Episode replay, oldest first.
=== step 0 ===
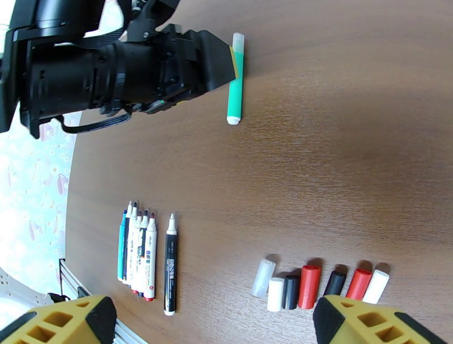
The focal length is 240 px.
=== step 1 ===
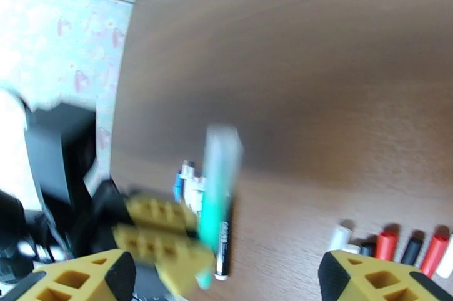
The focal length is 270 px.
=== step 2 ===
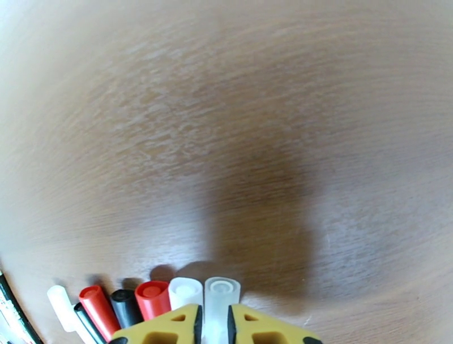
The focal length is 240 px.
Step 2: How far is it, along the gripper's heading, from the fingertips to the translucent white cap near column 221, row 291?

0.4 in

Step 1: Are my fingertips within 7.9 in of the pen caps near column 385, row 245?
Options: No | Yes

Yes

